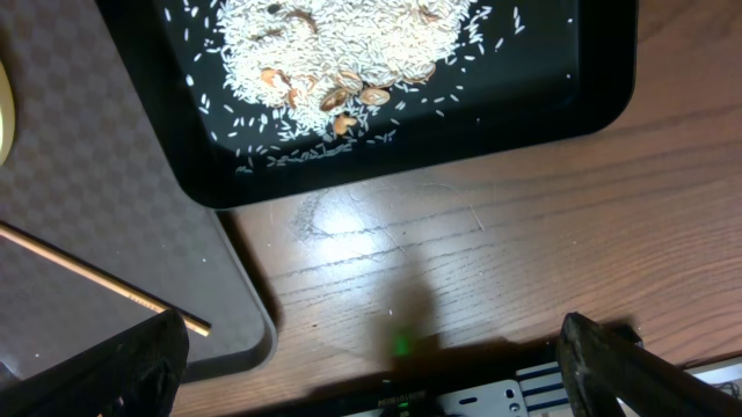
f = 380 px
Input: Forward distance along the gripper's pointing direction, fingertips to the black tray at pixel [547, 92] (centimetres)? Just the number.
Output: 18.0
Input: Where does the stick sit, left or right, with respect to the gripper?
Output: left
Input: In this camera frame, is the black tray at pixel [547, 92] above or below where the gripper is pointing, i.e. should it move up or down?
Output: up
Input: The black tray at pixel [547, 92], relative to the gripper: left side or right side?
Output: right
